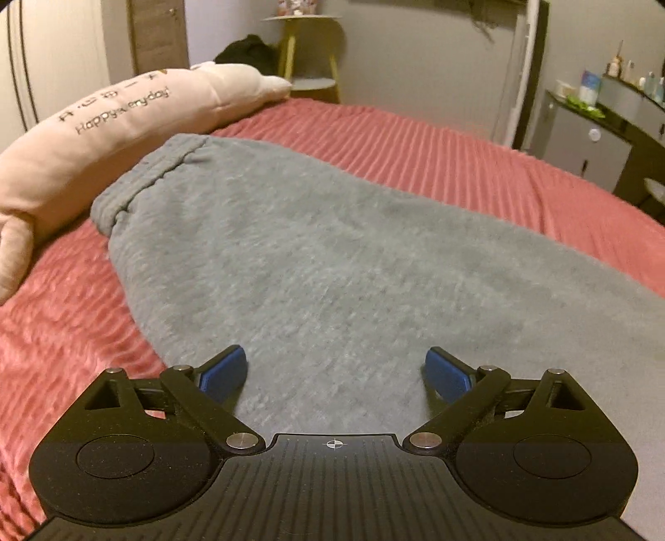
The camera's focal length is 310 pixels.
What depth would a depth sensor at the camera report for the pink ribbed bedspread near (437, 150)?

0.412 m.

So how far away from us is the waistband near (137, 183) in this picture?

0.213 m.

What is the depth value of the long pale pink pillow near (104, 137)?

0.255 m.

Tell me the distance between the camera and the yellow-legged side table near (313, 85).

1.446 m.

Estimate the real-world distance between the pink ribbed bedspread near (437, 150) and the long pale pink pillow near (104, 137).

0.440 m.

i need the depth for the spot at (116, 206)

0.193 m.

